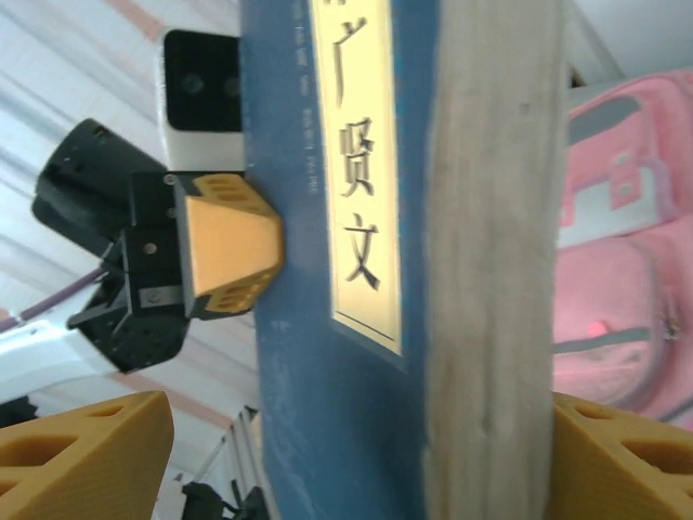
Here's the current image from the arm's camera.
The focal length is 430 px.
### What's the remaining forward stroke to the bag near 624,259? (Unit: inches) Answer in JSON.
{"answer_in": 8.5}

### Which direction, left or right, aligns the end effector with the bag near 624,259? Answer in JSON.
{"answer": "right"}

